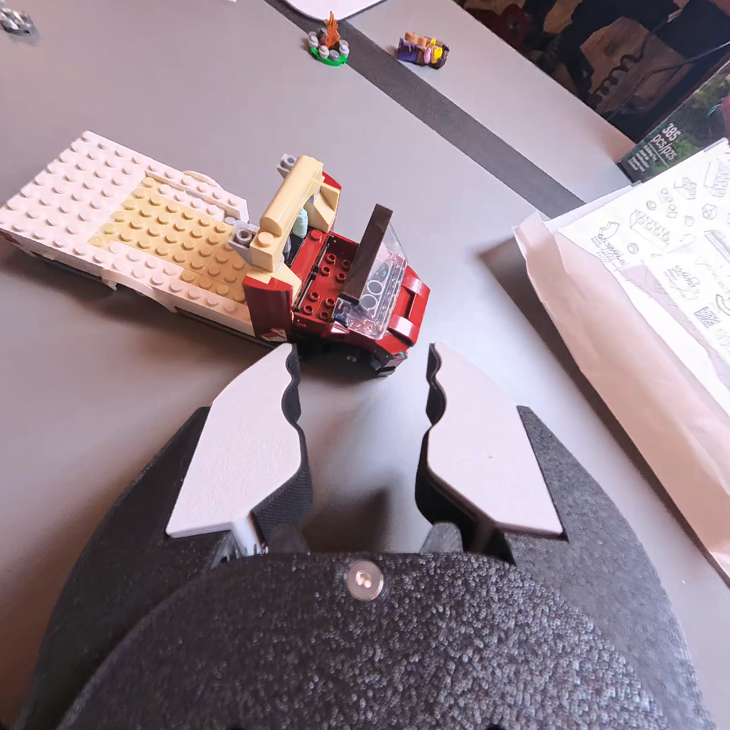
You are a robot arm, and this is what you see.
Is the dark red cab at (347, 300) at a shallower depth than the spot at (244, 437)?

no

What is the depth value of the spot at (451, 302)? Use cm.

about 19.8 cm

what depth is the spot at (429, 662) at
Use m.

about 0.041 m

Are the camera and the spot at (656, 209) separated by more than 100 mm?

yes

